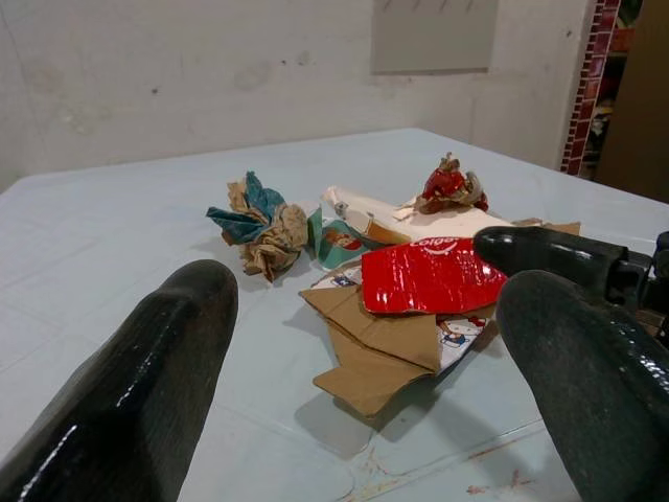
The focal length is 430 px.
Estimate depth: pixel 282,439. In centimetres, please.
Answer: 20.3 centimetres
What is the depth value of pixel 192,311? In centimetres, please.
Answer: 7.4 centimetres
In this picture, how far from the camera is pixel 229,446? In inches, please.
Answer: 7.9 inches
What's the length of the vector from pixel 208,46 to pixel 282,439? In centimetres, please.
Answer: 81.3 centimetres
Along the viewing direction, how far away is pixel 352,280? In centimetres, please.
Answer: 31.1 centimetres
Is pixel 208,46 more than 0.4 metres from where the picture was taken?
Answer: yes
